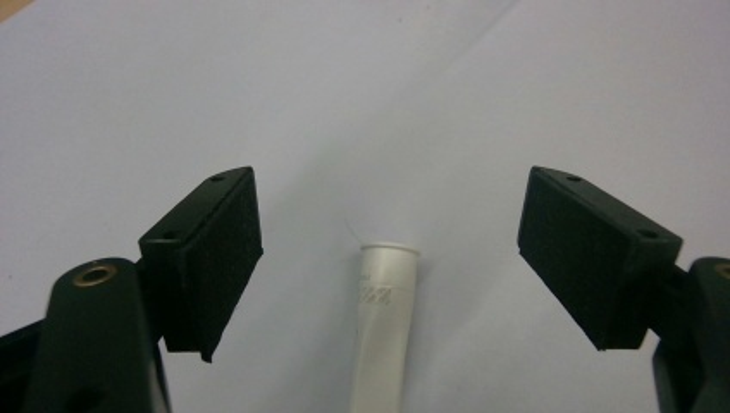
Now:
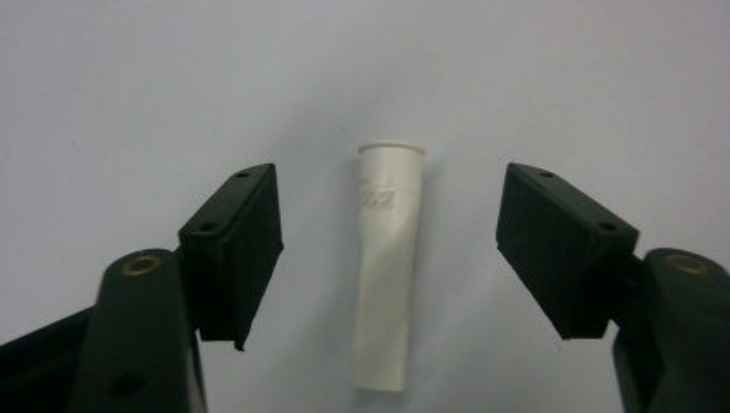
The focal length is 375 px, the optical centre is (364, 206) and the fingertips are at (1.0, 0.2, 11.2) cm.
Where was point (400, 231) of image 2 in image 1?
[395, 324]
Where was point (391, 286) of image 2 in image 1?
[385, 377]
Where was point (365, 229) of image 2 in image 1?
[363, 321]
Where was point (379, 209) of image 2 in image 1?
[377, 303]
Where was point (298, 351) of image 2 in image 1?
out of view
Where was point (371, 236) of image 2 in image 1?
[368, 328]
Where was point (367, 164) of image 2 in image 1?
[368, 262]
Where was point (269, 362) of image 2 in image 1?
out of view
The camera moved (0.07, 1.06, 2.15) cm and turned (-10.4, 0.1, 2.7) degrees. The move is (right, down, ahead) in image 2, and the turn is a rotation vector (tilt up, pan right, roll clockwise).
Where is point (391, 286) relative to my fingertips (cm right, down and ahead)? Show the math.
Same point in image 1: (385, 377)
Lens distortion: small, but the shift is too small to rely on once the turn is undone
Depth by eye ≈ 13.8 cm
Right of the camera = (x - centre x) · depth / focal length = (391 - 364) · 13.8 / 375 = 1.0 cm
Down from the camera = (y - centre y) · depth / focal length = (286 - 206) · 13.8 / 375 = 2.9 cm
Offset = (right, down, depth) - fingertips = (1.0, 2.9, 13.8) - (1.0, 0.2, 11.2) = (0.0, 2.7, 2.6) cm
Between the fingers? no
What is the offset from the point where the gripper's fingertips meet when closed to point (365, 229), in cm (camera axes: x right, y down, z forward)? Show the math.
Same point in image 1: (363, 321)
Lens distortion: small
With the camera's turn undone = (363, 321) rotated by (10.4, -0.1, -2.7) degrees = (366, 250)
Parallax in y = 250 - 229 = 21 px
Pixels from centre = 250 - 206 = 44 px
Depth = (focal length · move down - pixels from centre · move ahead) / parallax = (375 · 1.06 - 44 · 2.15) / 21 = (397.5 - 94.6) / 21 = 302.9 / 21 = 14.4 cm
Right of the camera = (x - centre x) · depth / focal length = (365 - 364) · 14.4 / 375 = 0.0 cm
Down from the camera = (y - centre y) · depth / focal length = (229 - 206) · 14.4 / 375 = 0.9 cm
Offset = (right, down, depth) - fingertips = (0.0, 0.9, 14.4) - (1.0, 0.2, 11.2) = (-1.0, 0.7, 3.2) cm
Between the fingers? no
